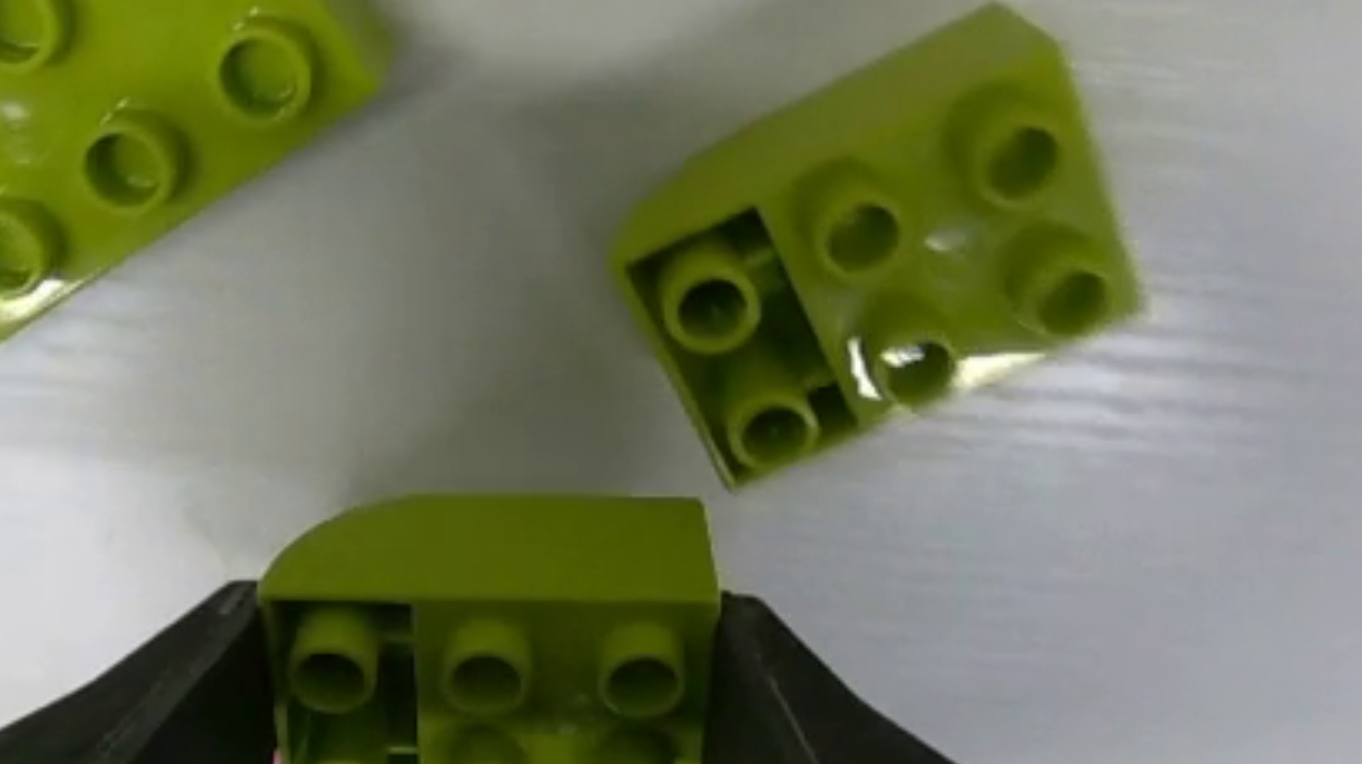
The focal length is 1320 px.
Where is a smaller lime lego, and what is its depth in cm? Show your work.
Pixel: (906, 235)
Opposite edges: (661, 358), (1091, 143)
Size in pixels = √((1091 − 661)² + (358 − 143)²) = 481 px
Real size ≈ 4.6 cm
Depth = focal length × real size ÷ size in pixels = 1320 × 4.6 ÷ 481 = 12.6 cm
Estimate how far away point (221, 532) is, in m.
0.169
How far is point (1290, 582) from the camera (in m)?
0.173
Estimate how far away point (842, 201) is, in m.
0.124
